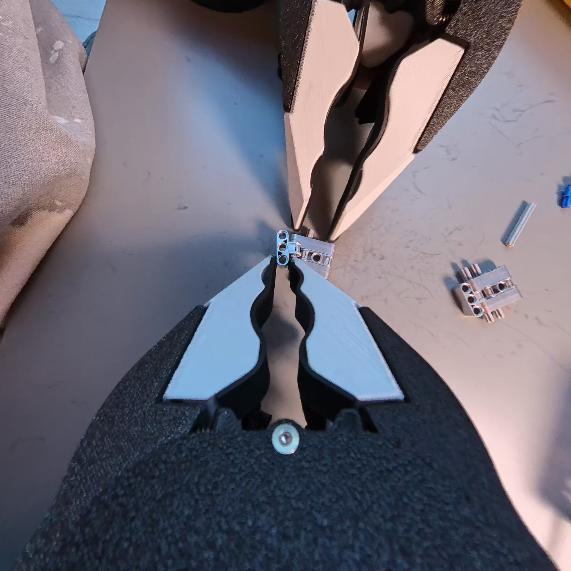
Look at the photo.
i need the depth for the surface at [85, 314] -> 5.9 inches
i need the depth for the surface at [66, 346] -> 5.8 inches
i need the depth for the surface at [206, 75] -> 7.2 inches
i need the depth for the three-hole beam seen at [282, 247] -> 6.1 inches
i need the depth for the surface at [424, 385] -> 2.7 inches
